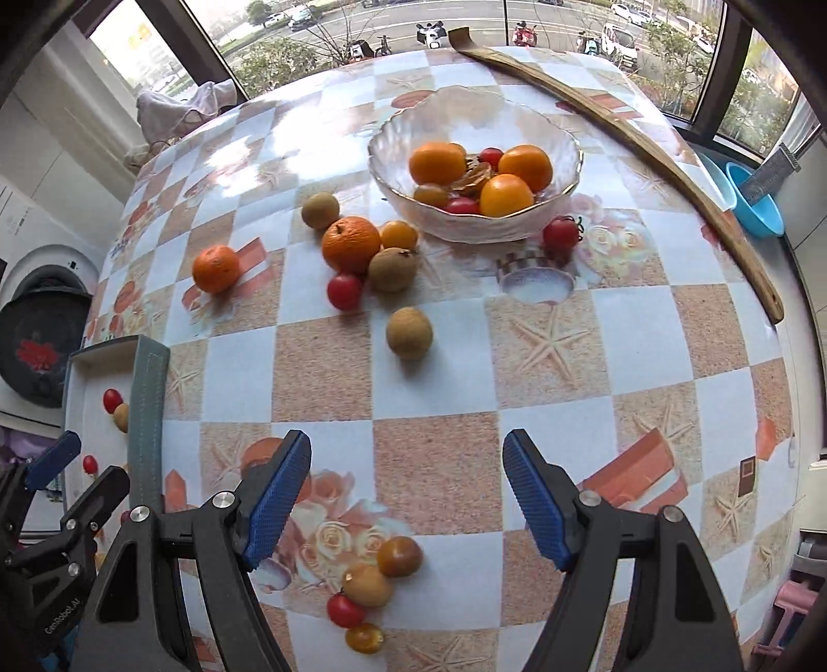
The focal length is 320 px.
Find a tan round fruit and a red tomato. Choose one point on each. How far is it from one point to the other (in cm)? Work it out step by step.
Tan round fruit: pixel (409, 332), depth ≈ 15.6 cm
Red tomato: pixel (342, 288), depth ≈ 17.4 cm
Gap across the image ≈ 4.6 cm
Depth gap = 17.4 - 15.6 = 1.8 cm
Straight-line distance = √(gap across the image² + depth gap²) = √(4.6² + 1.8²) = 4.9 cm
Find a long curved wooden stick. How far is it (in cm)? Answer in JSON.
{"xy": [618, 129], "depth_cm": 17.5}
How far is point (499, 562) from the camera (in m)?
0.133
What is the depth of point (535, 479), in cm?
8.1
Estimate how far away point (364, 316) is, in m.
0.186
